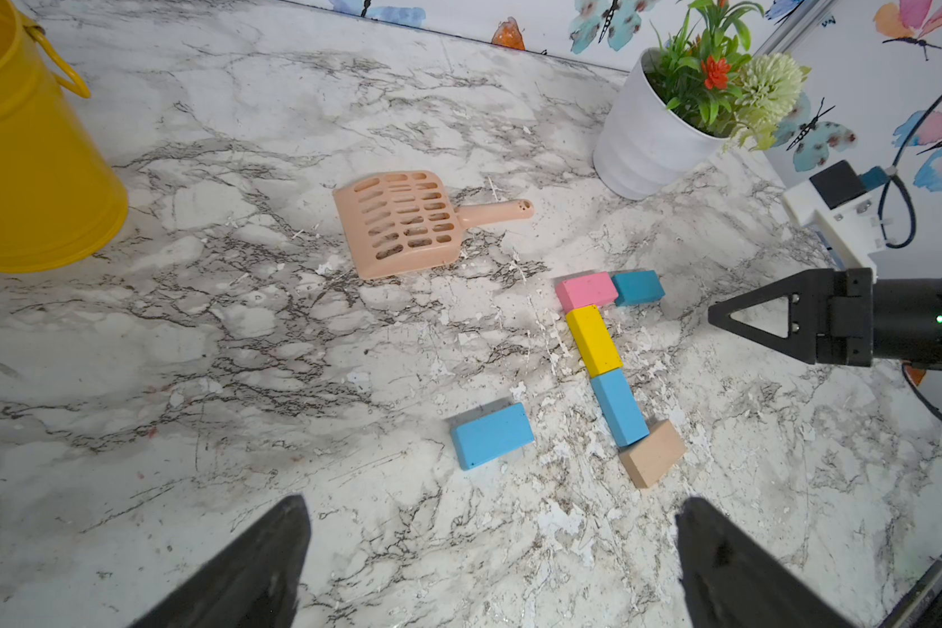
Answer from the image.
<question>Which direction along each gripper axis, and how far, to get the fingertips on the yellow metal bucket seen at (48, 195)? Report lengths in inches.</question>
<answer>left: 9.7 inches / up: 1.6 inches / forward: 5.9 inches</answer>
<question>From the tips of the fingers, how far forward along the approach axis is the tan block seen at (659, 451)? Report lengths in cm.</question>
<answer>17.1 centimeters</answer>
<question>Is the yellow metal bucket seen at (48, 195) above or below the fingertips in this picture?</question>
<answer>above</answer>
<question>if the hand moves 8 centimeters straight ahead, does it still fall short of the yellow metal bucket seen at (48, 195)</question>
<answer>yep</answer>
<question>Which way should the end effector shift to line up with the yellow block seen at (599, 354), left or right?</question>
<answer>right</answer>
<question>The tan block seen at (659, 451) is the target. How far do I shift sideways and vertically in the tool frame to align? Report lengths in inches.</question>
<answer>right: 5.7 inches / down: 6.6 inches</answer>
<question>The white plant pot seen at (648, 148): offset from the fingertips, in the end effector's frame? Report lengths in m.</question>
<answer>right: 0.173 meters / up: 0.037 meters / forward: 0.374 meters</answer>
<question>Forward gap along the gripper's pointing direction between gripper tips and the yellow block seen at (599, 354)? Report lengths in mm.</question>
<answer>220 millimeters</answer>
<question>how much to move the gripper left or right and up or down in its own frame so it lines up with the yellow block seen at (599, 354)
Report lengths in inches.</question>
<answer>right: 3.9 inches / down: 4.3 inches</answer>
